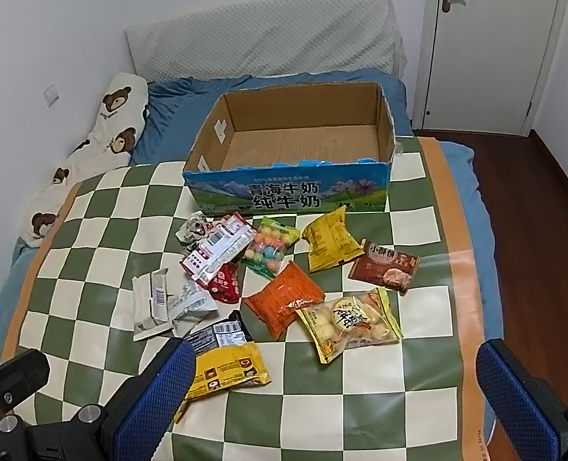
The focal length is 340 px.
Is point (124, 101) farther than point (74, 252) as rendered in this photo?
Yes

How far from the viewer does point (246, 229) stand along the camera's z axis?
1.588 feet

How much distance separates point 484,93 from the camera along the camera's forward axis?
4.216 feet

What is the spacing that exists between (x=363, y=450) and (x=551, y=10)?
1.680 m

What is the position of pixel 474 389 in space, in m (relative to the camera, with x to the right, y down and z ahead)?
(0.211, 0.184, 0.310)

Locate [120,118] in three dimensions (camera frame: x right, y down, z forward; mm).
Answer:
(-538, -356, 958)

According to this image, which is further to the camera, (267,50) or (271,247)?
(267,50)

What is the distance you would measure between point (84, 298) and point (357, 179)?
0.436 meters

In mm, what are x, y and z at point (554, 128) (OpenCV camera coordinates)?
(1267, -520, 1191)

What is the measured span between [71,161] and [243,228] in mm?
706

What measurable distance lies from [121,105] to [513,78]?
1622mm

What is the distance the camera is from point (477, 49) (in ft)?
3.681

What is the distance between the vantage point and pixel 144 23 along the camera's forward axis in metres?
1.079

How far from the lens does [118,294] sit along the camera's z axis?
456 millimetres

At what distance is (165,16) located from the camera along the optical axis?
1097 mm

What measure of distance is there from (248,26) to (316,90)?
77.8cm

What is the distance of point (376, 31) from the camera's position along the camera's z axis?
3.587ft

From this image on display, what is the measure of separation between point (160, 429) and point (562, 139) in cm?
175.0

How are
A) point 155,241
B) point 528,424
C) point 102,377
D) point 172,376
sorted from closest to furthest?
point 528,424
point 172,376
point 102,377
point 155,241

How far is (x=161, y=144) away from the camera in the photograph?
1002mm

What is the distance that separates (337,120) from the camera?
59.1 cm

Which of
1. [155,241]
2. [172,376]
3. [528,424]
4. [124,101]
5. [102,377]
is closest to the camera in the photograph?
[528,424]

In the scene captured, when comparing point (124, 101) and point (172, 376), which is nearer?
point (172, 376)
